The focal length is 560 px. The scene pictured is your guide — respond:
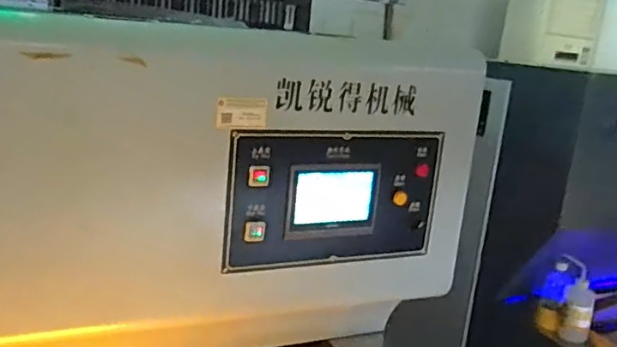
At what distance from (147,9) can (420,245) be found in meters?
0.849

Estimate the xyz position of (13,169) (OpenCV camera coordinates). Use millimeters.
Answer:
(-443, -6, 824)

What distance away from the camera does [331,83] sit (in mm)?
976

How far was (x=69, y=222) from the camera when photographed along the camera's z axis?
0.921 m

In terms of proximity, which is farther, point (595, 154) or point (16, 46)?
point (595, 154)

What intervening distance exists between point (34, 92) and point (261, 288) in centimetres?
53.5

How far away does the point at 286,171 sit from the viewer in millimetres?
967

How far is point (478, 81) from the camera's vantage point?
1076 mm

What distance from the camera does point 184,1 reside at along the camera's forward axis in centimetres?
138.7

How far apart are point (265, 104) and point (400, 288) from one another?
1.633 feet

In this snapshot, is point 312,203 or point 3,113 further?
point 312,203

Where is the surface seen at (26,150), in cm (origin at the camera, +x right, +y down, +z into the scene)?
(-42.7, -3.5, 83.1)

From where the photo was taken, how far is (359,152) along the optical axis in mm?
1025

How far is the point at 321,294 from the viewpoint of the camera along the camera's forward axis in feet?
3.620

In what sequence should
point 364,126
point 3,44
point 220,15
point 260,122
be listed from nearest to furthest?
1. point 3,44
2. point 260,122
3. point 364,126
4. point 220,15

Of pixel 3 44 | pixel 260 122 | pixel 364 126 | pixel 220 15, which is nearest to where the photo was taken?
pixel 3 44

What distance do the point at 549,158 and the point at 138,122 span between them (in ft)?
3.612

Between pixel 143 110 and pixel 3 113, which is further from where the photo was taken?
pixel 143 110

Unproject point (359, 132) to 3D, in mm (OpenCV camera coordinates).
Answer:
(90, -74, 1012)

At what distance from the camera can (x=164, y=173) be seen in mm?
992

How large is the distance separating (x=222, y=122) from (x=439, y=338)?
1229 mm

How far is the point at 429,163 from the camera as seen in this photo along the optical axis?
1.080 m

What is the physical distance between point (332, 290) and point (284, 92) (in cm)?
41.0
